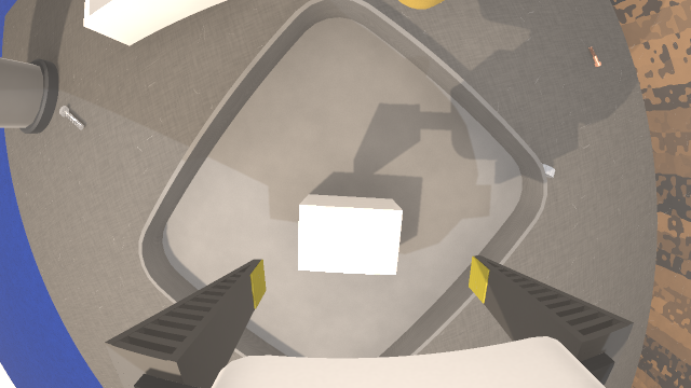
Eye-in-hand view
### Estimate how far the tray near (x=353, y=140) sits to the left or right of the gripper tips. Tell me briefly.
Around 0.5 cm to the left.

### Left or right: where is the bolt near (x=70, y=116) relative to the jaws? Tell me briefly.
left

### What advance is still needed to bring the fingertips level with the tray near (x=353, y=140)? Tell me briefly.
Close to 10.5 cm.

### The gripper needs to line up with the block; what side-to-side move does that take? Answer in a sentence.
My estimate is 0.9 cm to the left.

### State whether the bolt near (x=595, y=57) appears left or right of the gripper. Tell me briefly.
Right for the bolt near (x=595, y=57).

